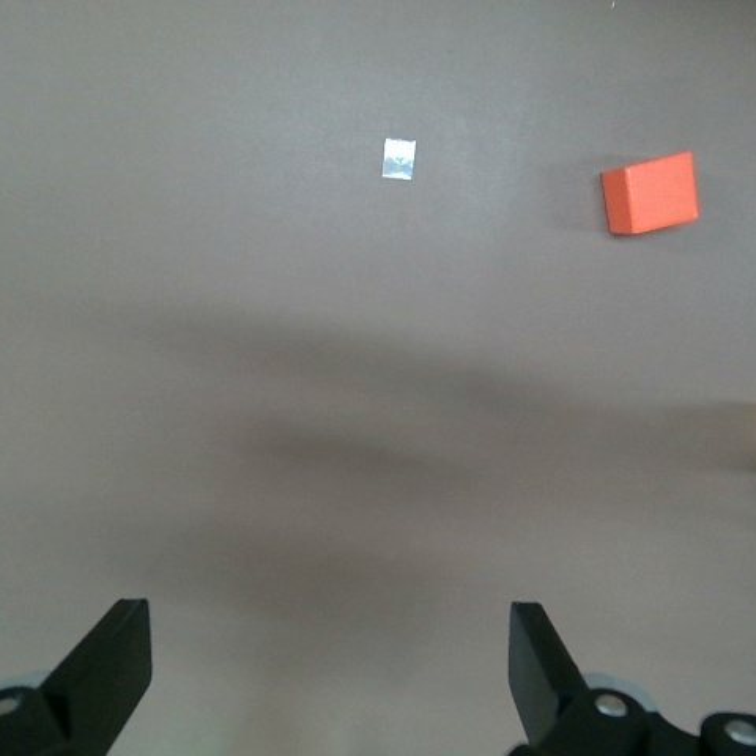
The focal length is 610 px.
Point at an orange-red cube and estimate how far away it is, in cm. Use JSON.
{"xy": [651, 196], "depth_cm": 44.7}
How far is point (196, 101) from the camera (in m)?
0.475
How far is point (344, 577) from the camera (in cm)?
58.0
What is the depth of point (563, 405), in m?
0.537
